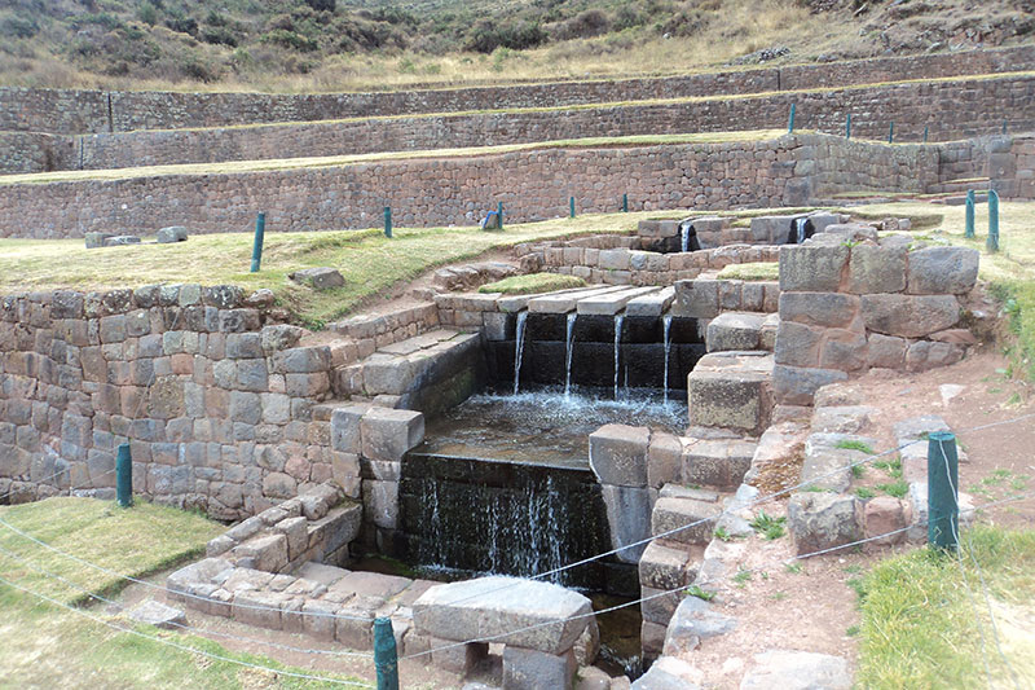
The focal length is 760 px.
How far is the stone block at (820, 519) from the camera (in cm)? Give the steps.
Opposite edges: (787, 523), (862, 523)
Real span ≈ 36.7 cm
Apparent span = 862 - 787 = 75 px
Depth = focal length * real span / apparent span = 760 * 36.7 / 75 = 371.9 cm
